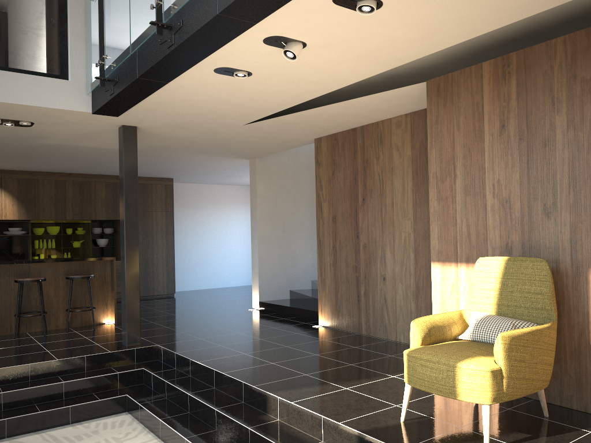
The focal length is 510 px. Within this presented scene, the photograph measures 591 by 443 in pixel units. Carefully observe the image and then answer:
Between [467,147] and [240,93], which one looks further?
[240,93]

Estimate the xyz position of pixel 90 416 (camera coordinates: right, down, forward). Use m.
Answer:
(-2.10, 1.93, 5.25)

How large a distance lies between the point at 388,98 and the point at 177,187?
8377 millimetres

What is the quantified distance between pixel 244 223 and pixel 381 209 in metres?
7.89

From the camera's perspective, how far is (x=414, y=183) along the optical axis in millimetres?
5883

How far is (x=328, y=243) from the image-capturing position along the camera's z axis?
7163mm

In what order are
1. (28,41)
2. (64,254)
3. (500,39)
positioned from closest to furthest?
(500,39) < (64,254) < (28,41)

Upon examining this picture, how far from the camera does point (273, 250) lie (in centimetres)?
922

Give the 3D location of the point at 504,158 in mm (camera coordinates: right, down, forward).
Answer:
(1669, -560, 4082)

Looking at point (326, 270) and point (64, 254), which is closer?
point (326, 270)

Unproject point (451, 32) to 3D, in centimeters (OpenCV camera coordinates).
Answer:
(109, -138, 359)

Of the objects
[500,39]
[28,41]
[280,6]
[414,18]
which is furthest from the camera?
[28,41]

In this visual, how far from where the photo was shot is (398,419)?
3548 mm

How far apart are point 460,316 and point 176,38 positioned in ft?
9.80

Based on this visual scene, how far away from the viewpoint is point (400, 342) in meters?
6.08

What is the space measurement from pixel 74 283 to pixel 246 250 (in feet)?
21.1

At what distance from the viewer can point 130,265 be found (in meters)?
6.22

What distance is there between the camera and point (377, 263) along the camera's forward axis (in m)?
6.38

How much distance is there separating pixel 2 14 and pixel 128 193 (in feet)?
77.1

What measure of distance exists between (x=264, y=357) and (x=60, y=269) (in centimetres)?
389

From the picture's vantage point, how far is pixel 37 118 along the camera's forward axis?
580 centimetres

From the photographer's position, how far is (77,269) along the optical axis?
25.4ft

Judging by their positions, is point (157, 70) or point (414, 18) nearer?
point (414, 18)
